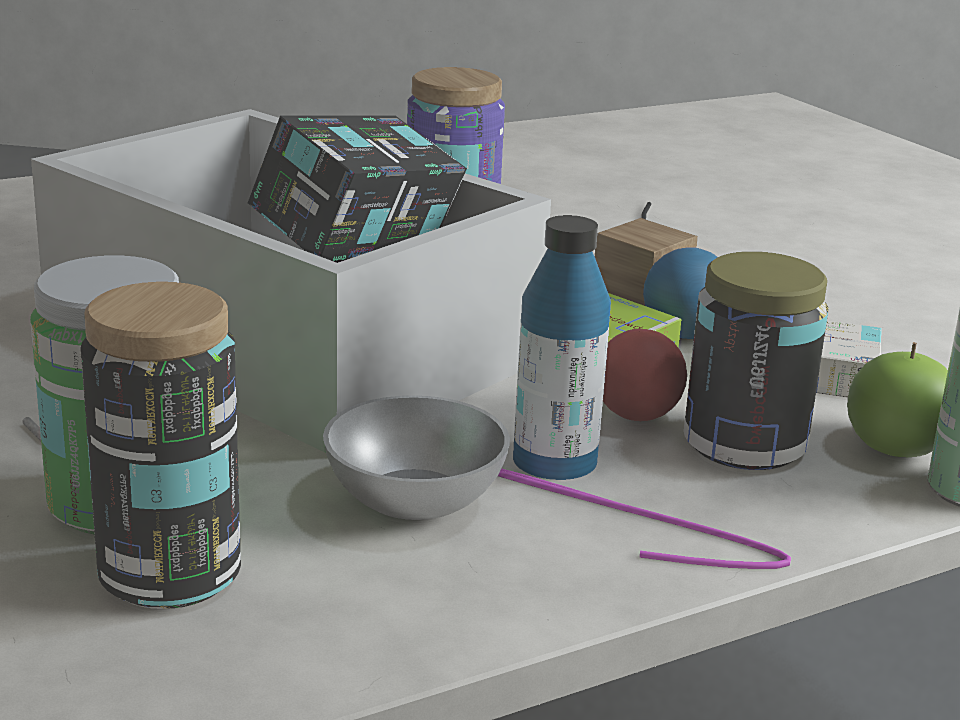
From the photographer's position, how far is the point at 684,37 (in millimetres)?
3461

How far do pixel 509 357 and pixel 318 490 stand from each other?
20.1 centimetres

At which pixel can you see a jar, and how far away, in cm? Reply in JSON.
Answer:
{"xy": [756, 359], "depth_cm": 87.8}

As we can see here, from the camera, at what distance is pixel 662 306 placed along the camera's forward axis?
1.066 meters

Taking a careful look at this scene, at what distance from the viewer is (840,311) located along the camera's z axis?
115.7cm

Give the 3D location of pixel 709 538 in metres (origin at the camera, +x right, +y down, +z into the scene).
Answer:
(0.129, 0.100, 0.838)

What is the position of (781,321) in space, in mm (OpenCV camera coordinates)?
(176, -22, 870)

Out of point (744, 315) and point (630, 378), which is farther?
point (630, 378)

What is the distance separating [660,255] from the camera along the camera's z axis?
1108 millimetres

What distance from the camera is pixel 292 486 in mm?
872

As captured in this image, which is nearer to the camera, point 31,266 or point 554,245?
point 554,245

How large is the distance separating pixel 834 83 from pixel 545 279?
2.781 meters

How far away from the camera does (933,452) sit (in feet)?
2.930

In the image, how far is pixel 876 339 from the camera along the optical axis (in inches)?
40.89

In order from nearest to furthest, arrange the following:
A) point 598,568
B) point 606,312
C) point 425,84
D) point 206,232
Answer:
point 598,568, point 606,312, point 206,232, point 425,84

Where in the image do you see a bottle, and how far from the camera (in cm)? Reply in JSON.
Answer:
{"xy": [562, 355], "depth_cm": 85.9}

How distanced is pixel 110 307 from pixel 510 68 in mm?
2925

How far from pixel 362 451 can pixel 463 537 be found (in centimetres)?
9.1

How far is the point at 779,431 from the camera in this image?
899 mm
